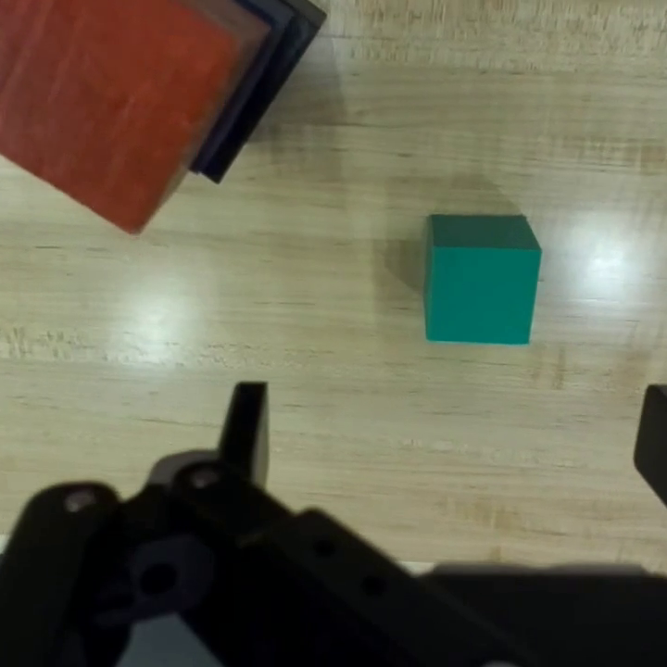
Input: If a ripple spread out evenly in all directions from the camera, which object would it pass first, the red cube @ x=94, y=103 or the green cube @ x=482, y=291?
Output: The red cube.
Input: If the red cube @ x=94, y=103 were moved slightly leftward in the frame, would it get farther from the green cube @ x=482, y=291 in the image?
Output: Yes.
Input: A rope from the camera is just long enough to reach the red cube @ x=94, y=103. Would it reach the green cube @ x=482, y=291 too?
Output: No.
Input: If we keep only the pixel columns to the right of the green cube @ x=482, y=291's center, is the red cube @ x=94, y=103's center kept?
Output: No.
